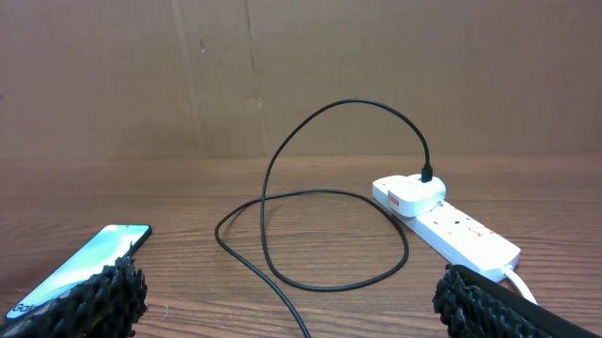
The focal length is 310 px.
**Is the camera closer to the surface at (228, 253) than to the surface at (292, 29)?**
yes

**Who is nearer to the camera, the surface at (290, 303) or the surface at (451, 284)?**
the surface at (451, 284)

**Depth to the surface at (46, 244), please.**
42.8 cm

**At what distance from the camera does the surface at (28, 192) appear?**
58.2 cm

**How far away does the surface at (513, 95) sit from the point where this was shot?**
54.1 cm

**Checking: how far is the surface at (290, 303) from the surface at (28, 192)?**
59.4 cm

